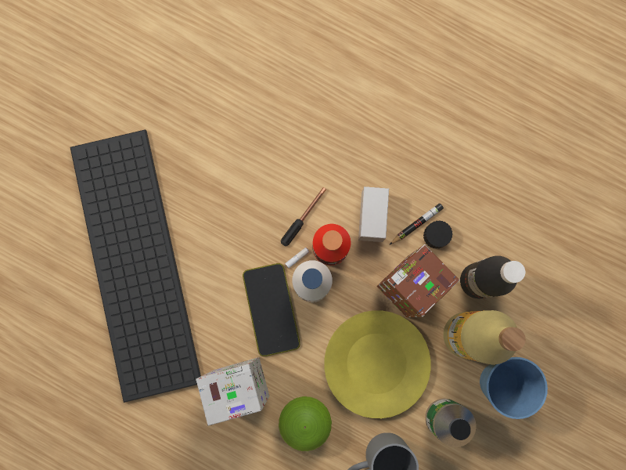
Operator: i need the depth for the keyboard at (135, 265)
Report lengths in meters. Leave out the unit.
Robot: 1.27
Operator: depth of the screwdriver at (299, 222)
Report lengths in meters. Leave out the unit.
Robot: 1.28
Operator: Guess how far the surface at (343, 301) is from the lens. Report lengths in meters. Leave out the unit.
Robot: 1.28
Operator: Find the depth of the plate at (377, 364). Report lengths in meters. Leave out the unit.
Robot: 1.26
Operator: does the cup at (515, 387) sit further than 3 metres away from the lens
Yes or no?
Robot: No.
Operator: Depth to the surface at (463, 1), please. Report lengths in meters. Leave out the unit.
Robot: 1.33
Operator: Depth estimate for the surface at (249, 190), please. Report lengths in meters. Leave out the unit.
Robot: 1.30
